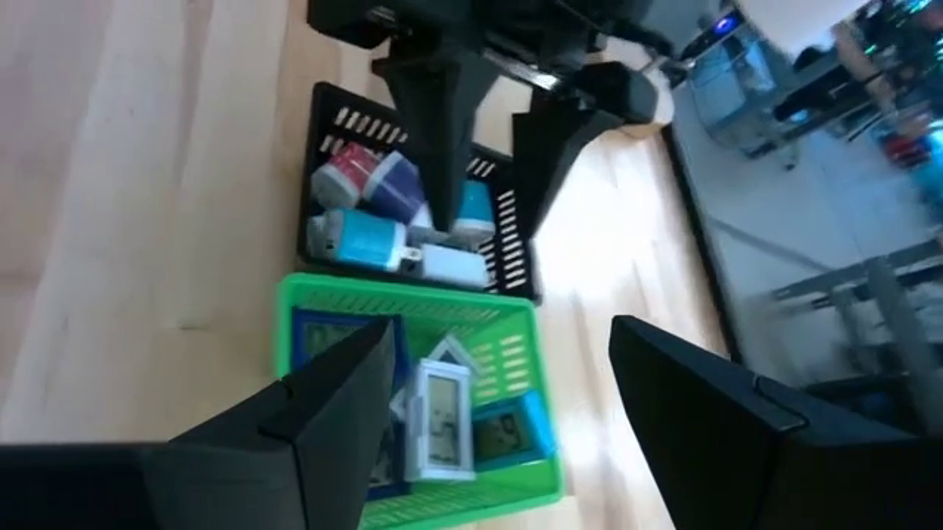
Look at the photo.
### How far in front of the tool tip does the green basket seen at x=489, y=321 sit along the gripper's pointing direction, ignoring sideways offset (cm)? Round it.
17 cm

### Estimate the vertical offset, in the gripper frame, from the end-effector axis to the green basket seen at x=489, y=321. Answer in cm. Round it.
Down by 8 cm

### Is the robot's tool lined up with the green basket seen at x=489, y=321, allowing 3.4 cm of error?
Nope

